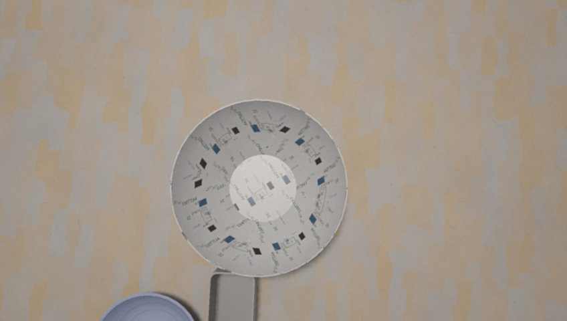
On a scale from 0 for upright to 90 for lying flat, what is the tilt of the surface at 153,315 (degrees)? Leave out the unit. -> 90
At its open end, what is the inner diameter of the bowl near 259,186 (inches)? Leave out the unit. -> 7.1
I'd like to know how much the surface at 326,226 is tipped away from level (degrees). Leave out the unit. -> 66
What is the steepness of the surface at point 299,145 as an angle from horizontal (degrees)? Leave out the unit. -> 57
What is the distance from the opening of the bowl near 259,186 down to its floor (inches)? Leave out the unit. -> 3.3
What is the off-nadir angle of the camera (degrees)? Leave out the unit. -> 6
